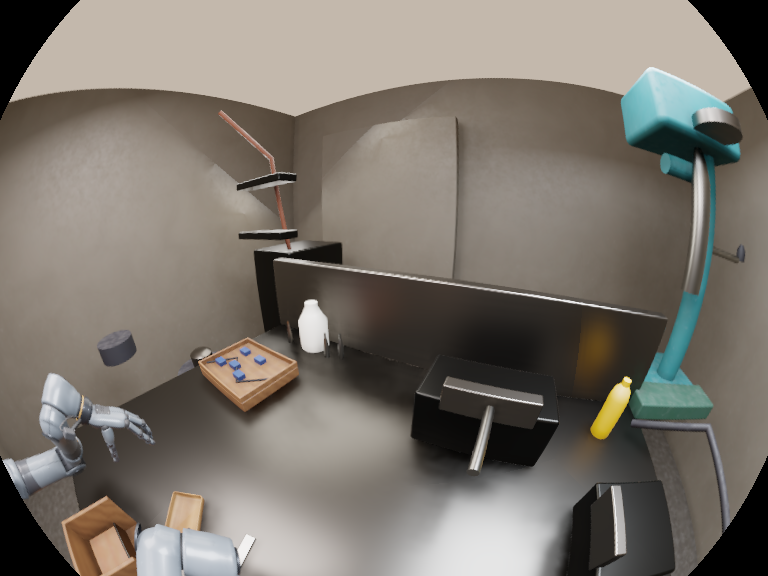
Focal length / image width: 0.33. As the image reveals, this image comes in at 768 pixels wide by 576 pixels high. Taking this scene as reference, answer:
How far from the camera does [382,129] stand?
198.9 cm

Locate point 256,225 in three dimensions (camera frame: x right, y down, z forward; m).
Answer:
(-1.393, -0.683, 2.462)

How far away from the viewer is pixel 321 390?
35.36 inches

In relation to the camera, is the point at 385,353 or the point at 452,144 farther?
the point at 452,144

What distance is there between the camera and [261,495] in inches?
17.36

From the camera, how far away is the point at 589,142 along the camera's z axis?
1.319 meters

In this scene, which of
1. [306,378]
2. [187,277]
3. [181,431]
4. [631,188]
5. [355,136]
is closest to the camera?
[181,431]

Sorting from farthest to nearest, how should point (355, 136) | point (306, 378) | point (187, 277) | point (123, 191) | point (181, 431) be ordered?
point (355, 136) → point (187, 277) → point (123, 191) → point (306, 378) → point (181, 431)

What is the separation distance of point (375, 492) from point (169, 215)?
2406 mm

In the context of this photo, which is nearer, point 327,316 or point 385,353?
point 385,353

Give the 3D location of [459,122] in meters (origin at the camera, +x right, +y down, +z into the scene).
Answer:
(0.654, -1.433, 1.794)

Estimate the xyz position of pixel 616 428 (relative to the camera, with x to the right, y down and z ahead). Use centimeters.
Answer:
(85.3, 51.5, 53.8)

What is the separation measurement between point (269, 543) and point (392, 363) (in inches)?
34.11

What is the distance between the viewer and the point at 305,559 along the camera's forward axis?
0.294 meters

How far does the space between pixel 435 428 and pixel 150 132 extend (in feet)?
8.976

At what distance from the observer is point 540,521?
340 millimetres

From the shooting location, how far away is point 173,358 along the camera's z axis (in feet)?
5.661

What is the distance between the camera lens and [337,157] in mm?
2277

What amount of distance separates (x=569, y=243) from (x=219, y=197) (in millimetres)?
3171

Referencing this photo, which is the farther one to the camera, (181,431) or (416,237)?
(416,237)

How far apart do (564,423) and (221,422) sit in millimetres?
1203

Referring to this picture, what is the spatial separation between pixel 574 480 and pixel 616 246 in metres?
1.928

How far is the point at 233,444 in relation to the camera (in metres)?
0.585
